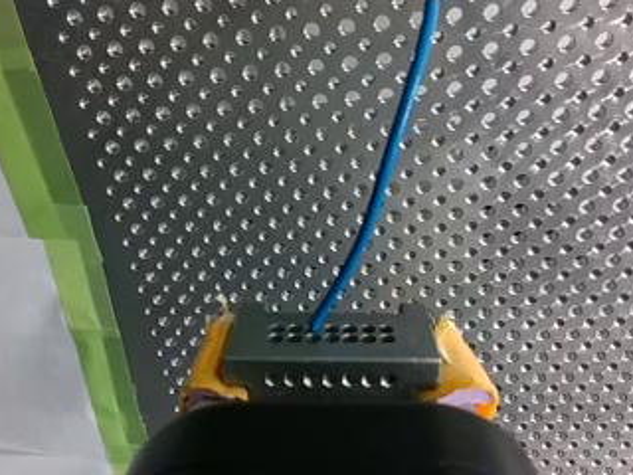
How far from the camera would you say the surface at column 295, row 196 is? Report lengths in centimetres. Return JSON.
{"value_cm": 39.8}
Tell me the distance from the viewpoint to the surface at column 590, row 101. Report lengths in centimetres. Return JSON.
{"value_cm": 34.6}
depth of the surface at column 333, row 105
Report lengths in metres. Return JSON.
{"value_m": 0.364}
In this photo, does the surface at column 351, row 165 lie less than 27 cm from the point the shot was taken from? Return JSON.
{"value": false}
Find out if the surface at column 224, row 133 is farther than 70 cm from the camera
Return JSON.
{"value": false}
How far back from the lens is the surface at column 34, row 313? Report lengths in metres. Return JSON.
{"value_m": 0.474}
